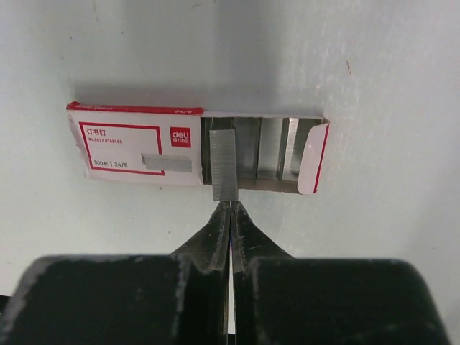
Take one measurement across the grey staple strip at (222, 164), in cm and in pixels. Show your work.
True size ≈ 1.2 cm
Opposite edges: (211, 165), (235, 164)
Apparent size = √((235 - 211)² + (165 - 164)²) = 24 px
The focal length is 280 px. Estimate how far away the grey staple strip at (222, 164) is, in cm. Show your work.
Depth = focal length · true size / apparent size = 280 · 1.2 / 24 = 14.0 cm
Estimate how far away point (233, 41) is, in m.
0.119
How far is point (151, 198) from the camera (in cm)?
16.6
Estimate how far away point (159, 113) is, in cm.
13.0
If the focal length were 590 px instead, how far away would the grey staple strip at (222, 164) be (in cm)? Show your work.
Depth = focal length · true size / apparent size = 590 · 1.2 / 24 = 29.5 cm
